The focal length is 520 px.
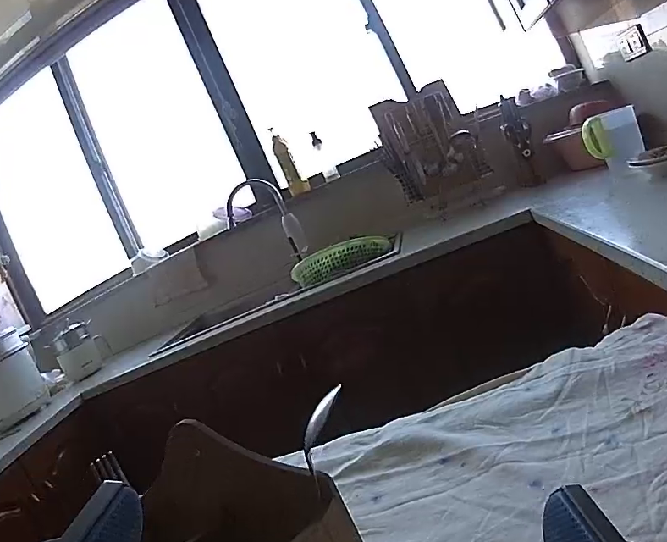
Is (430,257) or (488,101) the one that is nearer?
(430,257)

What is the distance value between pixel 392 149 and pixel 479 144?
0.268 m

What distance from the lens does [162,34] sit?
1.994 m

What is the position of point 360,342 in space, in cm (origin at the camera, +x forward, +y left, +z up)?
(132.5, -6.8, -18.2)

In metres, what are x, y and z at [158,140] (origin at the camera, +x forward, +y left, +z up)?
(2.086, 0.735, 0.569)

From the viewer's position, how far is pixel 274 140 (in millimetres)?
1814

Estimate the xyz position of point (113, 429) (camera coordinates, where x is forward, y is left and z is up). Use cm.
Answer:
(149.3, 70.0, -48.5)

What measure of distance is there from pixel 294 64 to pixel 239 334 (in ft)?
3.741

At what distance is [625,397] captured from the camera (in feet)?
1.317

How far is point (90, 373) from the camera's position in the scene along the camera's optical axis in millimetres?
1748

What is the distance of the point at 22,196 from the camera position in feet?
7.228

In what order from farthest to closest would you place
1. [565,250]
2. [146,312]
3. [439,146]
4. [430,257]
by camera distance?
[146,312] → [439,146] → [430,257] → [565,250]

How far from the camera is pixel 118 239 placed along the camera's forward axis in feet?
7.141

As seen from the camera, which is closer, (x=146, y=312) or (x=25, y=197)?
(x=146, y=312)

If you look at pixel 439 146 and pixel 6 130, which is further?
pixel 6 130

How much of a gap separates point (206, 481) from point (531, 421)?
1.028 feet

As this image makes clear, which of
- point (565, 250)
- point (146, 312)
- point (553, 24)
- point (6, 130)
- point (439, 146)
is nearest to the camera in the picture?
point (565, 250)

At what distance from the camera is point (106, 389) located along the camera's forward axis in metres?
1.465

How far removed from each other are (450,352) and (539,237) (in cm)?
36.7

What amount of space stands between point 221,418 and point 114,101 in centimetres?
149.9

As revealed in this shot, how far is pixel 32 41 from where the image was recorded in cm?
199.3

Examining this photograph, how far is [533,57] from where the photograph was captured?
1754 millimetres

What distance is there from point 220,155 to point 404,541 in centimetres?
189.8
